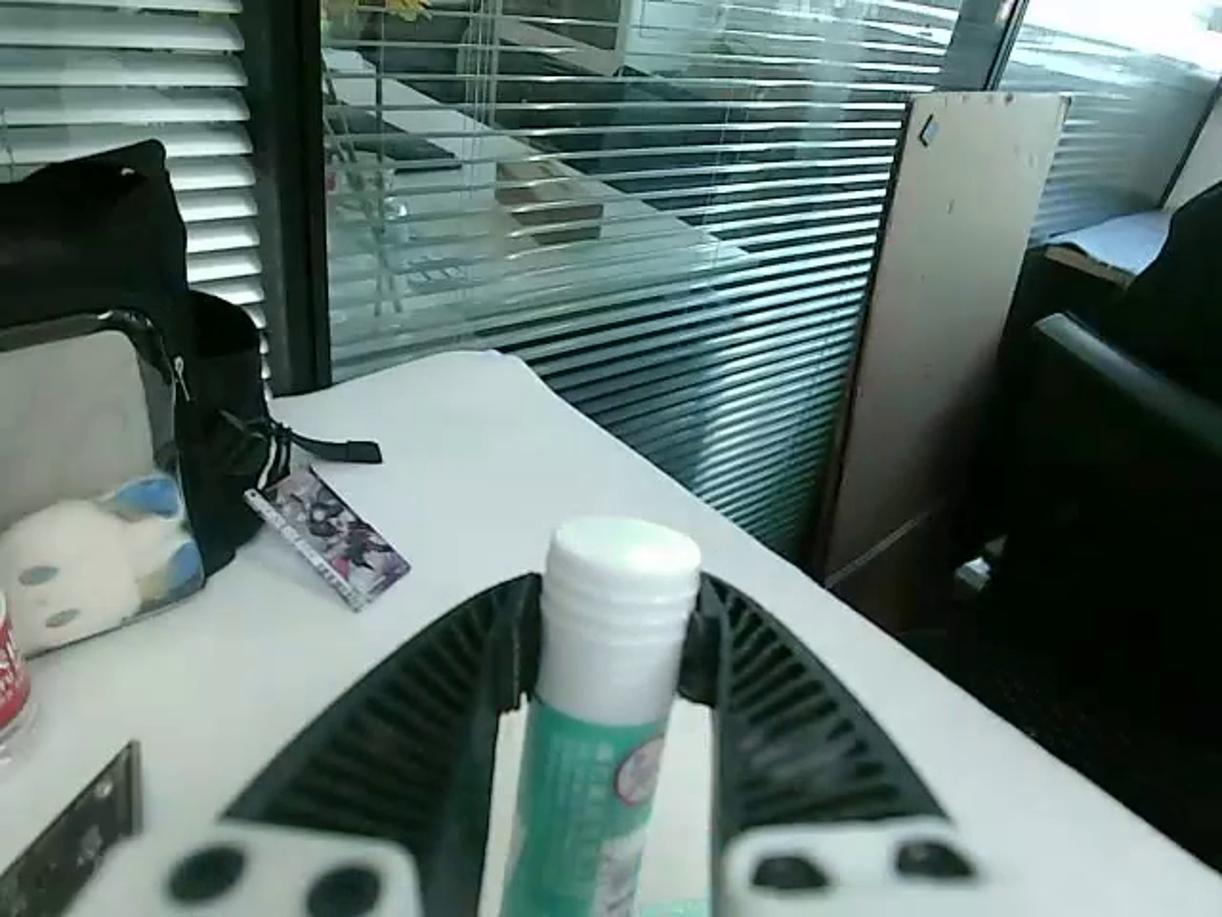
If this photo were printed on thin paper and viewed from the printed side, on which side would the black bag near (90, 228) be: right or left? -> left
From which side should air be blown at the small printed card near (340, 545) to move it away from the photo's middle, right or left? -> right
Does the small printed card near (340, 545) fall inside the left half of the frame? -> yes
